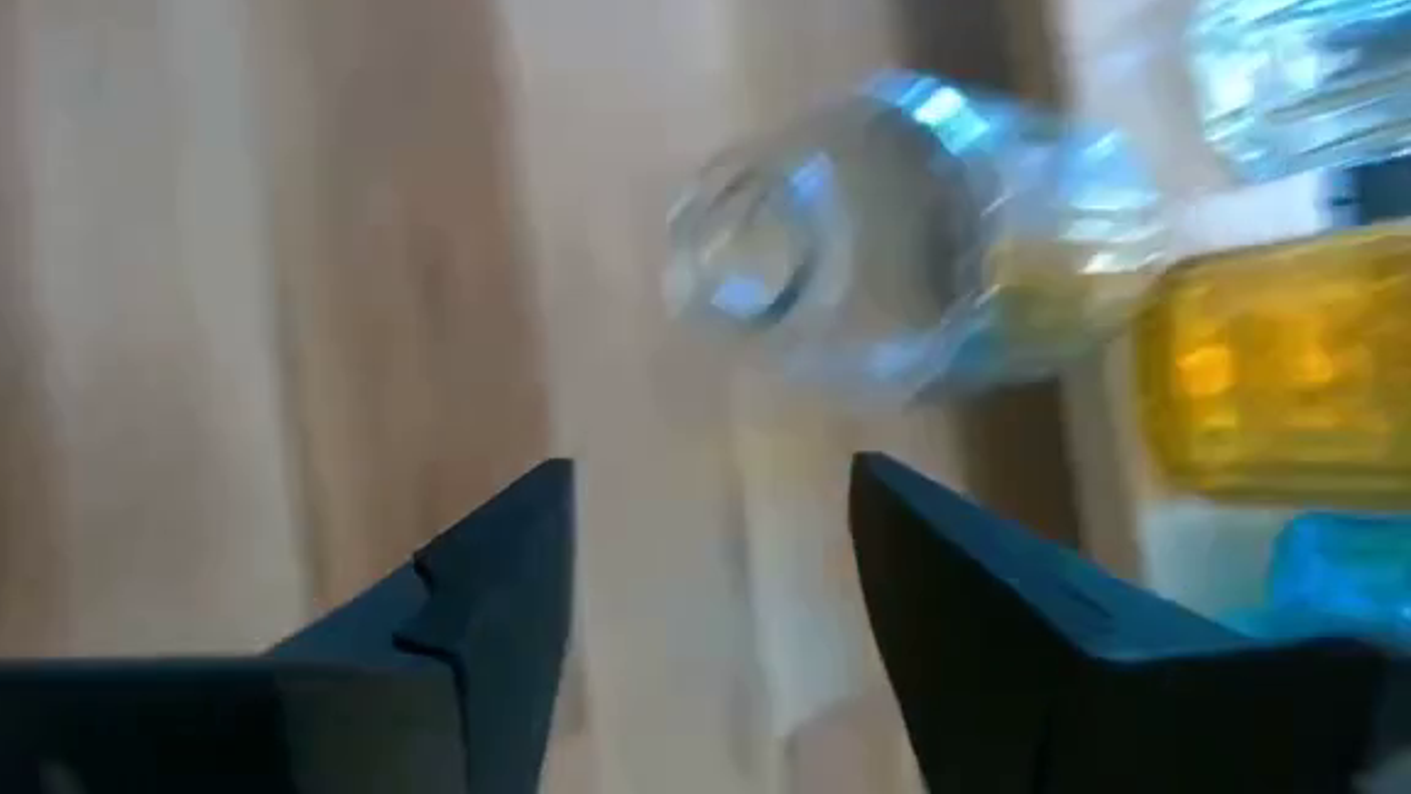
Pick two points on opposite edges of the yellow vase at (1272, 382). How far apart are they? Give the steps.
True span ≈ 5.4 cm
Edges: (1272, 246), (1272, 498)
Apparent span = 498 - 246 = 252 px
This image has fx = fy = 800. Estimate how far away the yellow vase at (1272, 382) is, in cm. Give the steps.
Distance from the camera = focal length * true span / apparent span = 800 * 5.4 / 252 = 17.1 cm
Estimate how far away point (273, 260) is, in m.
0.115
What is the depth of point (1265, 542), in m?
0.203
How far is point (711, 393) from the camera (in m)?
0.163
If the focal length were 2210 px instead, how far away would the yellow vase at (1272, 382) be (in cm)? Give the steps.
Distance from the camera = focal length * true span / apparent span = 2210 * 5.4 / 252 = 47.4 cm
